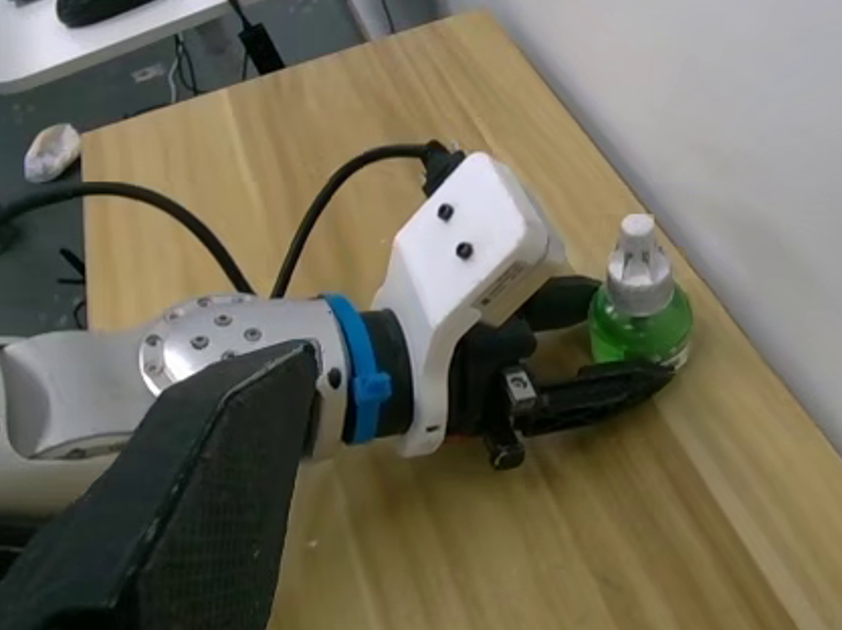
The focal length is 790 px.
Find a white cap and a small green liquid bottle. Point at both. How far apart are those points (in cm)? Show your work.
White cap: pixel (639, 273), depth ≈ 31.3 cm
Small green liquid bottle: pixel (639, 318), depth ≈ 32.4 cm
Gap across the image ≈ 1.8 cm
Depth gap = 32.4 - 31.3 = 1.1 cm
Total distance = √(gap across the image² + depth gap²) = √(1.8² + 1.1²) = 2.1 cm
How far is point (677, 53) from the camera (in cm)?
38.4
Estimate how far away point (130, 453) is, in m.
0.07
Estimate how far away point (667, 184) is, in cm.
43.6
